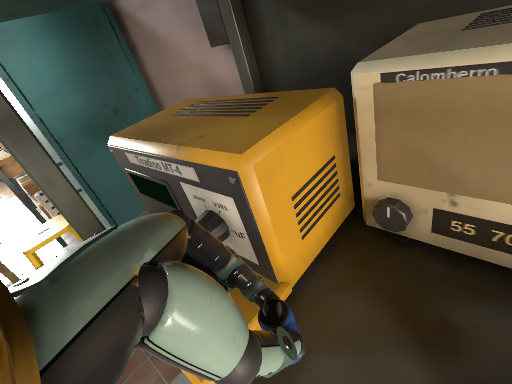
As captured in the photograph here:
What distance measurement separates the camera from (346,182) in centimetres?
26.2

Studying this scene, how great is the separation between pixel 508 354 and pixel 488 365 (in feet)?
0.048

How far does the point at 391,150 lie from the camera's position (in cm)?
20.3

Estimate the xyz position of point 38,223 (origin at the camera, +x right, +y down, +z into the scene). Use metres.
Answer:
(-2.489, 0.361, 3.101)

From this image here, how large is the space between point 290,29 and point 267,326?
454 millimetres

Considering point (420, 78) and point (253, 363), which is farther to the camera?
point (420, 78)

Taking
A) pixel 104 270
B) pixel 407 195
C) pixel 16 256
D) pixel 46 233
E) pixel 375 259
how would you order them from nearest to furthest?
pixel 104 270 < pixel 407 195 < pixel 375 259 < pixel 46 233 < pixel 16 256

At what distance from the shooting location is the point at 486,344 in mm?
170

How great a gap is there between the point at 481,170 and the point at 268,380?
196 mm

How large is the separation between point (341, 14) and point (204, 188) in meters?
0.339

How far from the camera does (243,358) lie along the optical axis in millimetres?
84

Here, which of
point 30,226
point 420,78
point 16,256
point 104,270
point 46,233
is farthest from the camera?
point 30,226

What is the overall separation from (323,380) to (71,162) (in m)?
0.817

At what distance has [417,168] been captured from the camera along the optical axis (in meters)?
0.197

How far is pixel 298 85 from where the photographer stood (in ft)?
1.608

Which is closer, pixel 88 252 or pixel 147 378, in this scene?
pixel 88 252

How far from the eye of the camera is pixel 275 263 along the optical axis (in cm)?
21.0

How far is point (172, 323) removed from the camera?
0.070 meters

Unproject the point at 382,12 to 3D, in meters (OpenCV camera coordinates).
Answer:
(0.162, -0.230, 0.347)

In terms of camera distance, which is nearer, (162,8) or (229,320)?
(229,320)

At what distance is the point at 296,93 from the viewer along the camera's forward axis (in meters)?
0.244

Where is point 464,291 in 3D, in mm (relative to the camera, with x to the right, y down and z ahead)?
(154, 73, 200)

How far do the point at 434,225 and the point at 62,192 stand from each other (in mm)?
399
